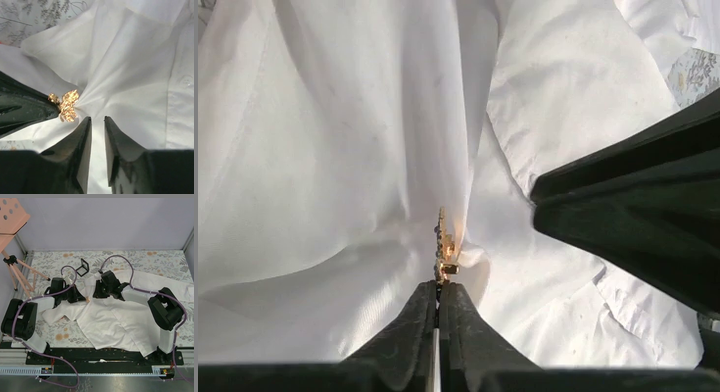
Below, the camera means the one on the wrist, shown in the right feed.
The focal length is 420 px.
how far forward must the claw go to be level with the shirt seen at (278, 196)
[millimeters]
Projected onto the approach axis, the distance from the fingertips to the shirt seen at (278, 196) comes to 25 millimeters.

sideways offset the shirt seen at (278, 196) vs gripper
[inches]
The lateral offset of the shirt seen at (278, 196) from the gripper fingertips is 2 inches to the left.

